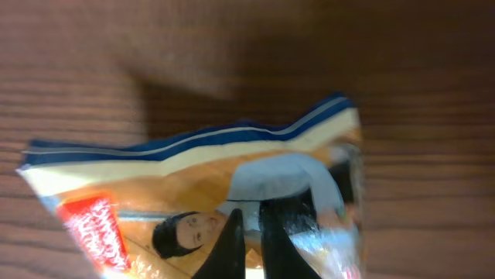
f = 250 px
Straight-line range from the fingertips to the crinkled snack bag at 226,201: 1.3 centimetres.
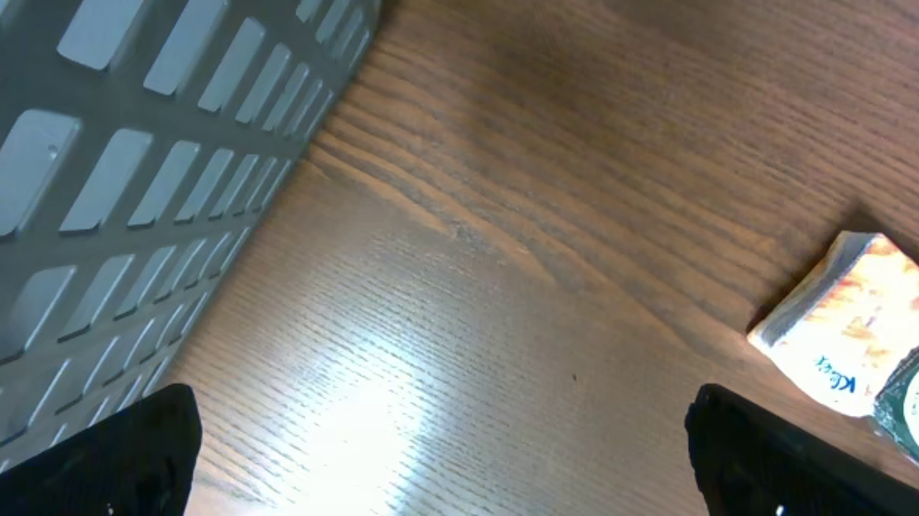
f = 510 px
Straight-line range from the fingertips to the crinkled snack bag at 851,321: 23.7 centimetres.
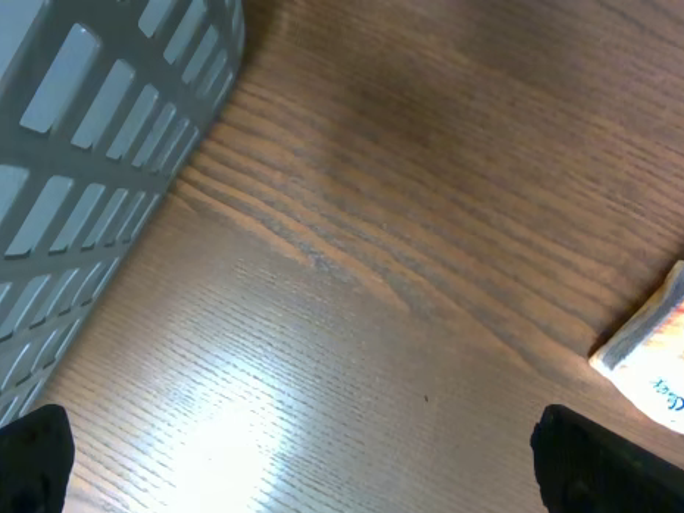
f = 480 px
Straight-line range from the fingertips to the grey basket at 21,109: 10.0 centimetres.
